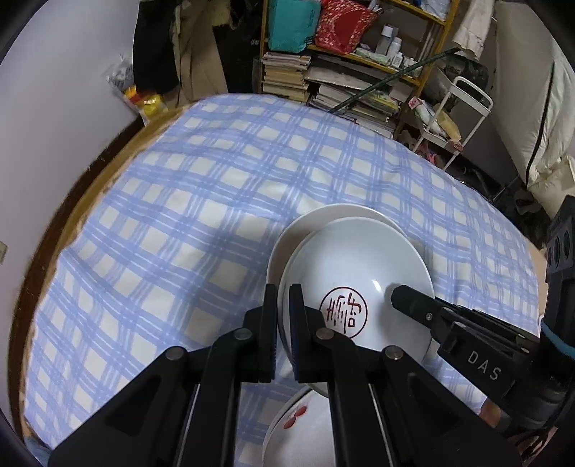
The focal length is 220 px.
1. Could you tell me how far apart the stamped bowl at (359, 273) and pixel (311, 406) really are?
Roughly 133 mm.
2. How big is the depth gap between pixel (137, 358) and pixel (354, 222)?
by 23 mm
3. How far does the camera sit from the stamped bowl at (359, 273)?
About 160 mm.
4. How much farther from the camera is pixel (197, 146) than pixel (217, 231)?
About 65 mm further away.
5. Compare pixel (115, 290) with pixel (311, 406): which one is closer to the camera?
Pretty sure it's pixel (311, 406).
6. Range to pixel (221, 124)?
Roughly 329 mm.
